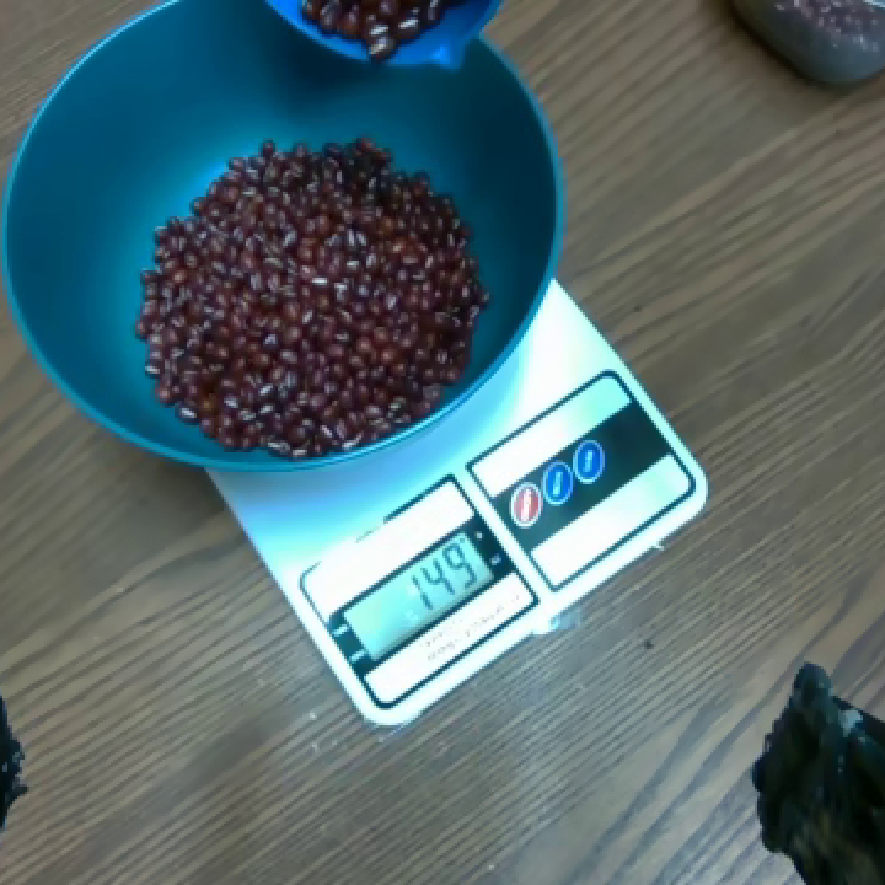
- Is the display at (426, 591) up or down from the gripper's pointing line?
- Down.
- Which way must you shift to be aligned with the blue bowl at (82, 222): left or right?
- Left.
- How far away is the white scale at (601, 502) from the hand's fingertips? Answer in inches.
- 8.4 inches.
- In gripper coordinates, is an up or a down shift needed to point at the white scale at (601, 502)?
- Down.
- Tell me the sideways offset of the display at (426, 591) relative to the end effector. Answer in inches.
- 0.3 inches right.
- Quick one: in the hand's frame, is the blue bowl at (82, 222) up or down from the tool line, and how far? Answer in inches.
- 0.8 inches up.
